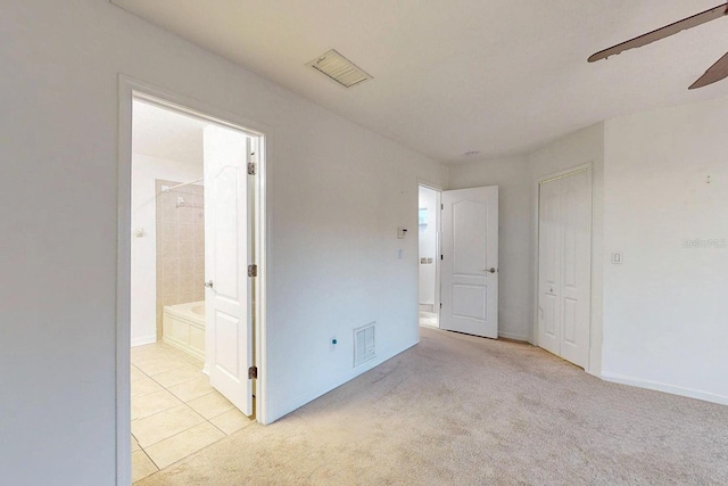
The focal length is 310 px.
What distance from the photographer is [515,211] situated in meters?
4.21

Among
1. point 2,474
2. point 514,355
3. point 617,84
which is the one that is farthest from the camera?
point 514,355

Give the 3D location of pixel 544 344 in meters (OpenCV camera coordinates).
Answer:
(2.21, 1.24, 3.78)

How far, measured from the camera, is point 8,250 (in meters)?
1.26

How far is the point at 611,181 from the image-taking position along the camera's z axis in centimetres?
294

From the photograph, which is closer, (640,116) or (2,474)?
(2,474)

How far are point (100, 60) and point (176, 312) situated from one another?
319 centimetres

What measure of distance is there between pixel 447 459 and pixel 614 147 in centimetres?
308

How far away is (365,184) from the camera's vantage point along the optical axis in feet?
10.2

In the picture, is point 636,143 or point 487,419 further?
point 636,143

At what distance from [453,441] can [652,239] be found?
2.53 m

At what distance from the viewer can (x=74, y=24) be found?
139 cm

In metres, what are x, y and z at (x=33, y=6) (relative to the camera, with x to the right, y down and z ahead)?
(-1.39, -1.00, 1.30)

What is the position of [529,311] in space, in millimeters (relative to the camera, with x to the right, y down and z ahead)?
(2193, 904, 4078)

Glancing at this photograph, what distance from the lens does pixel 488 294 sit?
4230 mm

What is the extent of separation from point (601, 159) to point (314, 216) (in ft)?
9.21

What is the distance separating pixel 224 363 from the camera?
8.40 ft

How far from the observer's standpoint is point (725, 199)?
253cm

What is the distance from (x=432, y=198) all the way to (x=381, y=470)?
4.84 metres

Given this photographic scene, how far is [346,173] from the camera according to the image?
289 centimetres

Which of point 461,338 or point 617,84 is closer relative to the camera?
point 617,84

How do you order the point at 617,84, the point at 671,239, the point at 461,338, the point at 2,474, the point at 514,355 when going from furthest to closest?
the point at 461,338 → the point at 514,355 → the point at 671,239 → the point at 617,84 → the point at 2,474

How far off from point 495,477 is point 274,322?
5.44 ft
